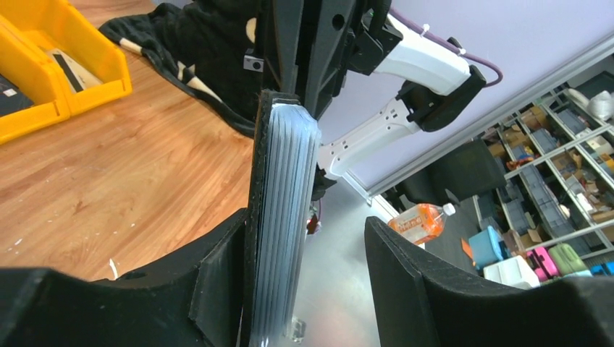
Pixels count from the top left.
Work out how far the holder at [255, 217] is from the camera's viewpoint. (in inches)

4.0 in

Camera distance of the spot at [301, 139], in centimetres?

9.7 cm

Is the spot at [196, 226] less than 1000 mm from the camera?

Yes

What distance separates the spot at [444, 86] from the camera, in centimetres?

45.0 cm

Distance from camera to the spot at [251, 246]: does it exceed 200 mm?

No

